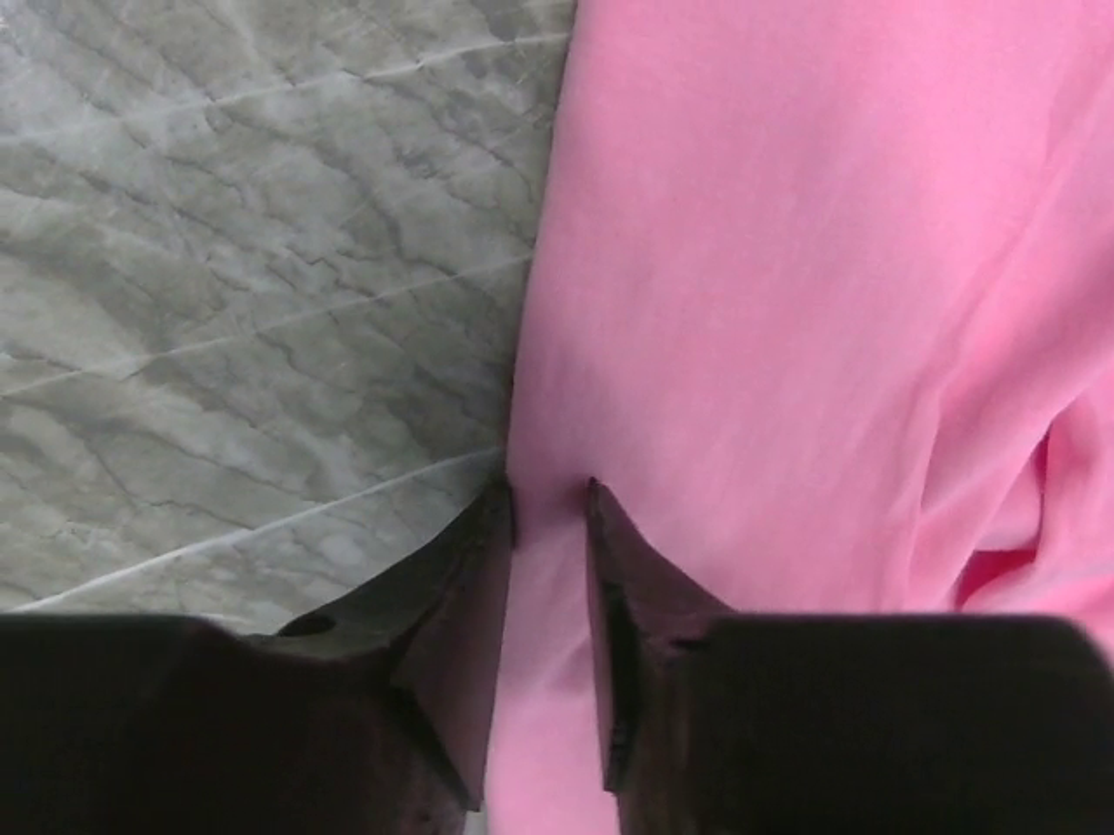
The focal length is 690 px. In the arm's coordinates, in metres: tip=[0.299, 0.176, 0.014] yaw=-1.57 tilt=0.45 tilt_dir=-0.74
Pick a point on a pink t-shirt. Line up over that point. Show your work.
Pink t-shirt: pixel (818, 331)
Going straight down, the gripper lands at: (546, 498)
Offset right in the image ≈ 0.060 m
Offset up in the image ≈ 0.033 m
Image right, in the arm's axes = (cos(yaw), sin(yaw)) = (cos(-1.57), sin(-1.57)) = (0.001, -1.000)
Image up, in the arm's axes = (-sin(yaw), cos(yaw)) = (1.000, 0.001)
Move = offset right × image right + offset up × image up = 0.060 × (0.001, -1.000) + 0.033 × (1.000, 0.001) = (0.033, -0.060) m
Target = tip + move = (0.299, 0.176) + (0.033, -0.060) = (0.332, 0.116) m
Distance to move = √(0.033² + (-0.060)²) = 0.068 m
Lined up before moving (within 0.02 m)? 0.068 ≥ 0.02, so no
